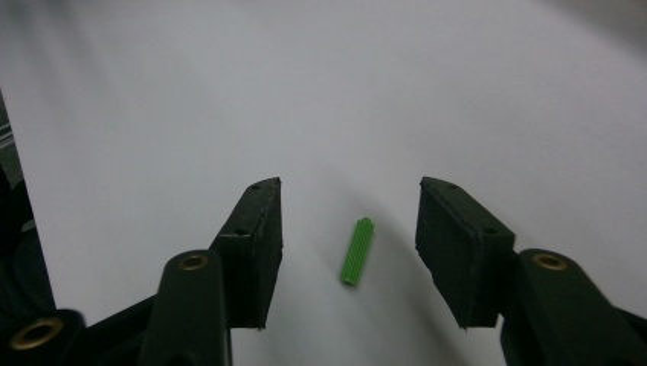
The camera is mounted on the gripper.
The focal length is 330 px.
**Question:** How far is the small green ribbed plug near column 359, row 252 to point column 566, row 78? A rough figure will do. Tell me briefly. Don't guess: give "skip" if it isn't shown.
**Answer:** About 124 millimetres, straight-line.

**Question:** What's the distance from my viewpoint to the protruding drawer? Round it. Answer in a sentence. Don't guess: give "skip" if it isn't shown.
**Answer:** skip

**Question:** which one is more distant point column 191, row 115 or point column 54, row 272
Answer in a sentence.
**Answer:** Point column 191, row 115 is the more distant one.

